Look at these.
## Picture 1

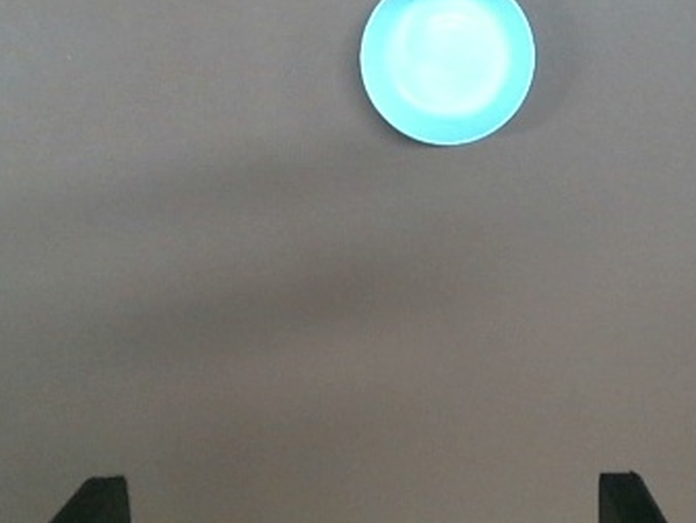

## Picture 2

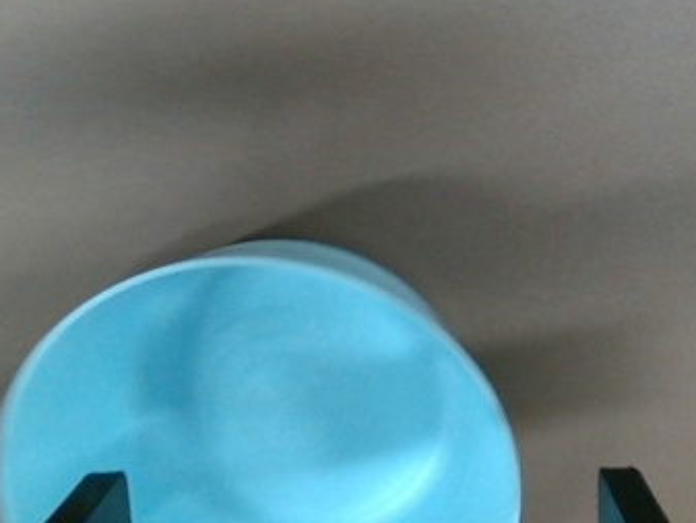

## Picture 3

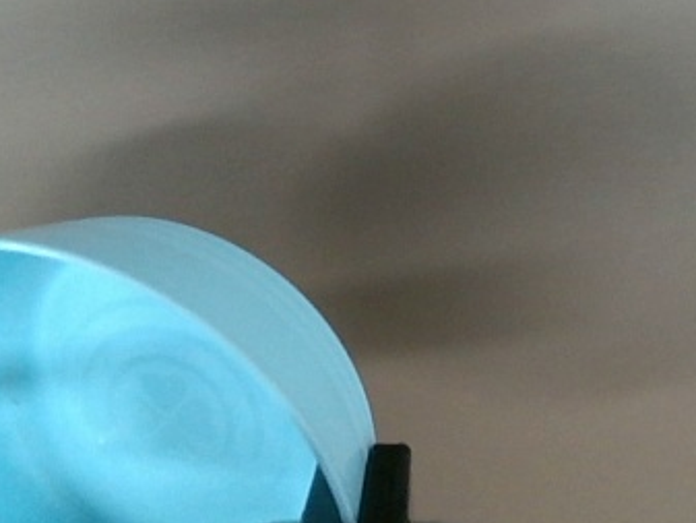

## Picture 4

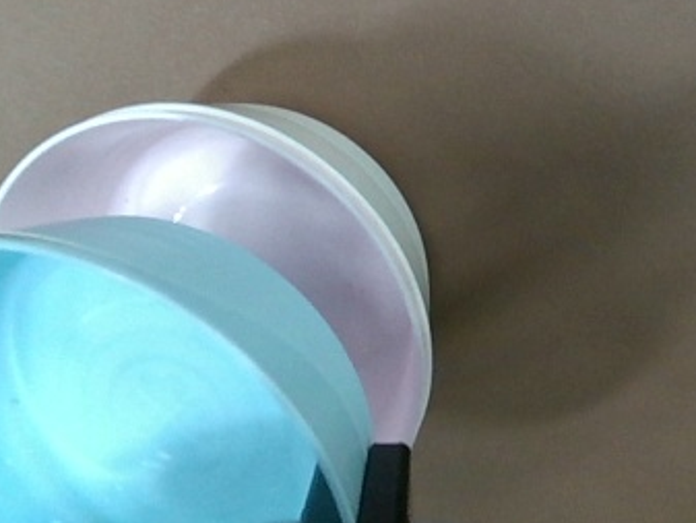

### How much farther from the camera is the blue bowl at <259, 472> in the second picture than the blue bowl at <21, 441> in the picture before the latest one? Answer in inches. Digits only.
2.0

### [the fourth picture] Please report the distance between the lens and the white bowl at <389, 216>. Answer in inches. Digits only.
8.0

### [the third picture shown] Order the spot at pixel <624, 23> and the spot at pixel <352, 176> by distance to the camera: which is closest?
spot at pixel <624, 23>

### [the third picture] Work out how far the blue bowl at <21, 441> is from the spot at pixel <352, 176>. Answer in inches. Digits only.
4.5

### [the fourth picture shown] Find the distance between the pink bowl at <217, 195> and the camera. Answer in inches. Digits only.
8.7

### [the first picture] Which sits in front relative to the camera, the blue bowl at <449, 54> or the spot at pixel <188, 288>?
blue bowl at <449, 54>

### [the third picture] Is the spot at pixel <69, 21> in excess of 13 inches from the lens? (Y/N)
N

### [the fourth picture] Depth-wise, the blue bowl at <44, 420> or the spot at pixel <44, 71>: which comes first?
blue bowl at <44, 420>

